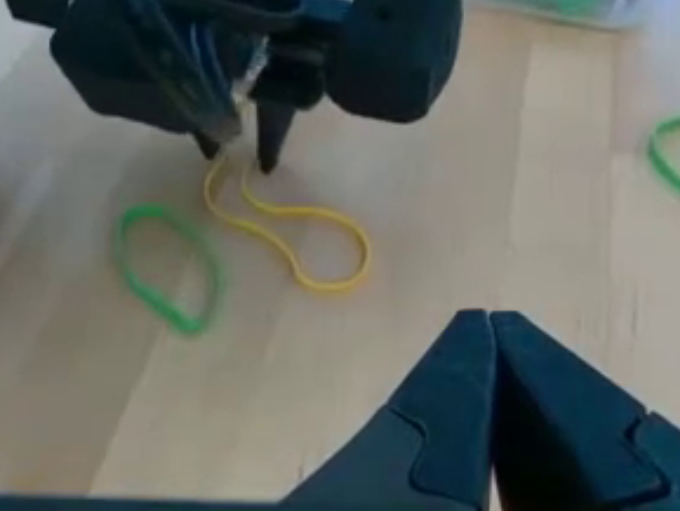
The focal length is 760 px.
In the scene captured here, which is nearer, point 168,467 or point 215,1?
point 215,1

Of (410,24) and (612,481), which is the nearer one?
(612,481)

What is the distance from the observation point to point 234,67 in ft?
0.893

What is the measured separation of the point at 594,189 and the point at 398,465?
331 mm

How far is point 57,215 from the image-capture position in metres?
0.368

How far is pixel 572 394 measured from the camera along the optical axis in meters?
0.077

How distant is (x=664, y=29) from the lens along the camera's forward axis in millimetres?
439

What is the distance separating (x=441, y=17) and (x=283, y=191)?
0.376 feet

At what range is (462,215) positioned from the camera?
0.361 meters

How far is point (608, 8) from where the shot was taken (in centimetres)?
43.1

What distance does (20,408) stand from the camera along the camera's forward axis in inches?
12.28

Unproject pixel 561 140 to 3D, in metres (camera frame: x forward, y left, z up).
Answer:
(0.388, -0.116, 0.060)

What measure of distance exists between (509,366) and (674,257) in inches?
11.43

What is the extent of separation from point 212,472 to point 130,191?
5.85 inches

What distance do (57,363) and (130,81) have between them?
13.1 centimetres

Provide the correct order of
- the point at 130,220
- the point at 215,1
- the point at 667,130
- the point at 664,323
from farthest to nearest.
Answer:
the point at 667,130 > the point at 130,220 > the point at 664,323 > the point at 215,1

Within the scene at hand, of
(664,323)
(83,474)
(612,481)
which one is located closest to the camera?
(612,481)

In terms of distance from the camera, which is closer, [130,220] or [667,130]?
[130,220]

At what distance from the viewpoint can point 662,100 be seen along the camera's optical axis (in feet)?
1.325

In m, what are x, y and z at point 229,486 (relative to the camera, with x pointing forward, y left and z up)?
(0.290, 0.040, -0.085)

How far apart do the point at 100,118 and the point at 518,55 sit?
0.766 ft

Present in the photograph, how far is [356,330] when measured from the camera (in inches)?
12.86

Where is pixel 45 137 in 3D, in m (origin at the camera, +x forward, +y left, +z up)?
(0.398, 0.150, 0.061)
